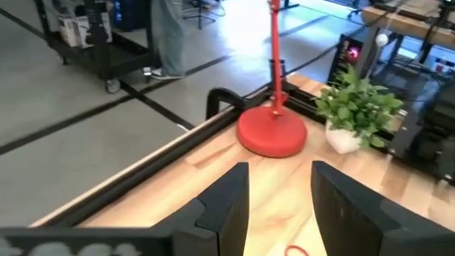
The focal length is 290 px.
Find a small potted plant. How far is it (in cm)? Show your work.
Location: (357, 106)
Opposite edges: (320, 95), (378, 130)
Span in the image = √((378 - 320)² + (130 - 95)²) = 68 px
Physical span ≈ 13.4 cm
Distance from the camera = focal length × physical span / span in the image = 290 × 13.4 / 68 = 57.1 cm
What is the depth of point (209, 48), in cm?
315.8
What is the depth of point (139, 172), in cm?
47.7
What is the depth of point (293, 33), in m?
3.86
